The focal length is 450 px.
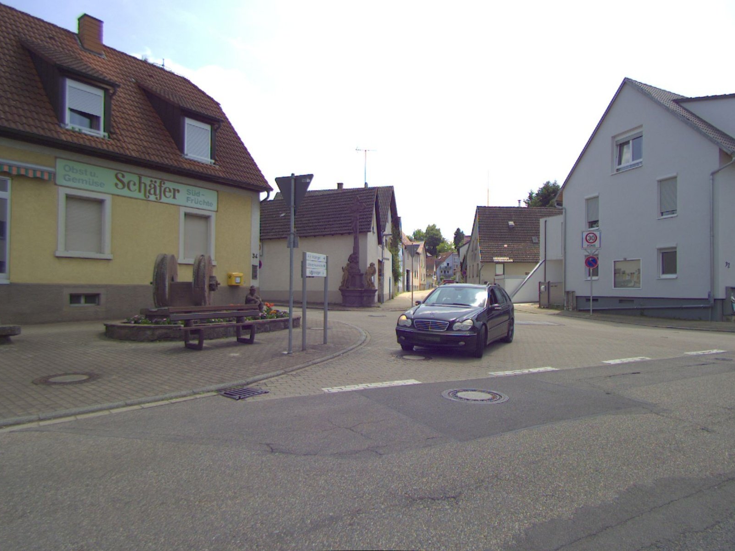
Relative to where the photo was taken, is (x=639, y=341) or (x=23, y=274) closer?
(x=639, y=341)

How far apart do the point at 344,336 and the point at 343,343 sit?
1175 mm

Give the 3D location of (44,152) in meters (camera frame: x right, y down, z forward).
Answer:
(-8.60, -3.15, 12.20)

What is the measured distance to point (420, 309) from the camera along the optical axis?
8708 millimetres

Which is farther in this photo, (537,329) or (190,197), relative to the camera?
(190,197)

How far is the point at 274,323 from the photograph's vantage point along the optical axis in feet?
38.9

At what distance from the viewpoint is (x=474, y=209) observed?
48083mm

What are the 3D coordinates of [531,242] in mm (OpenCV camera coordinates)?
(16553, -3177, 45408)

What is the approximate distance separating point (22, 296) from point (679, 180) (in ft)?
79.4

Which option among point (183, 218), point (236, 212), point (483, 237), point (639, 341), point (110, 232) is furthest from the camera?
point (483, 237)

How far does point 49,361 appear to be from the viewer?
6926mm

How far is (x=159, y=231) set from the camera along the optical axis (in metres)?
14.7

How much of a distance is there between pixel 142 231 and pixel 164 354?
7.95 meters

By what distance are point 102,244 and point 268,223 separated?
1624 cm

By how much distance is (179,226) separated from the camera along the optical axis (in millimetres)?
15200

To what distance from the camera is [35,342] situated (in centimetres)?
869

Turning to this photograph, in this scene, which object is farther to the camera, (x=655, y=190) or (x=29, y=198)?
(x=655, y=190)

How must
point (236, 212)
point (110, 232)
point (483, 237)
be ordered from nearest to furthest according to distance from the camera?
point (110, 232)
point (236, 212)
point (483, 237)

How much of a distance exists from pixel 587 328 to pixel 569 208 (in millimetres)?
13829

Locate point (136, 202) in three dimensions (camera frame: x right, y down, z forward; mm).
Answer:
(-7135, -2152, 14084)

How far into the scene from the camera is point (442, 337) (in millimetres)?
8516

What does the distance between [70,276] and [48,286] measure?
59 centimetres

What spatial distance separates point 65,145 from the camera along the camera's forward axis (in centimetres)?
1248
